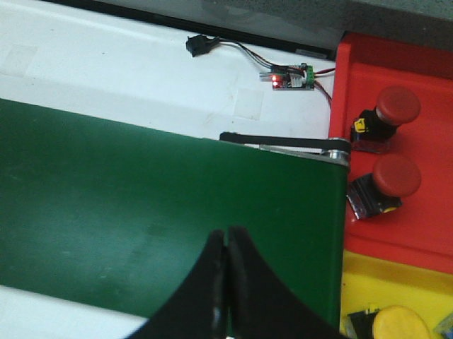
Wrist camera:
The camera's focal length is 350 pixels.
To push the red tray at (413, 234) off the nearer of the photo's left and right edges, which side of it do I poke, left or right?
=> left
Which half of the photo should I crop off to remove the yellow button at (395, 321), left or right?
=> right
Which half of the photo would a careless crop have to discard to lose the part of the red tray at (413, 234), left or right?
=> right
